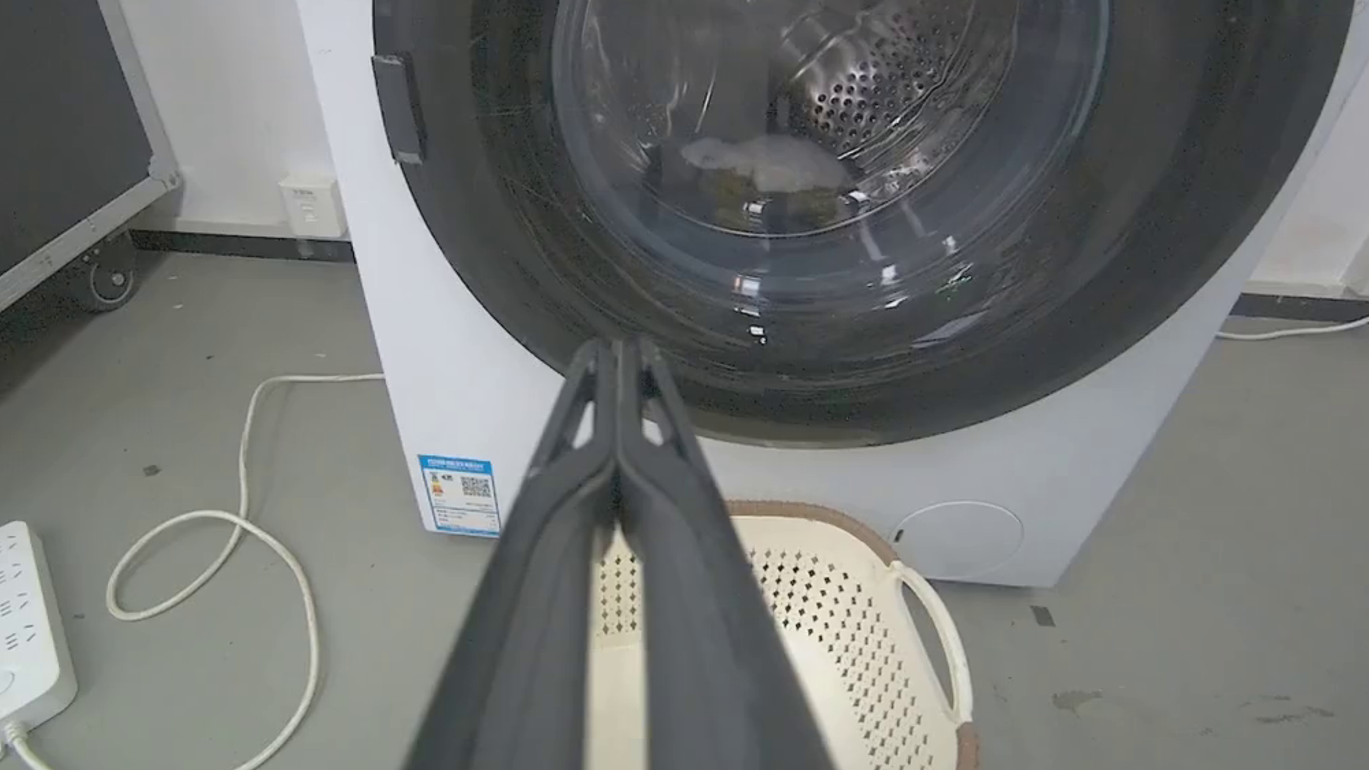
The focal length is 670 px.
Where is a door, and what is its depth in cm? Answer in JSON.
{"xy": [1190, 183], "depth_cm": 34.7}
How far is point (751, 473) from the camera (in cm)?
57.0
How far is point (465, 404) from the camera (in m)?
0.564
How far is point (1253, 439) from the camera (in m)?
0.809
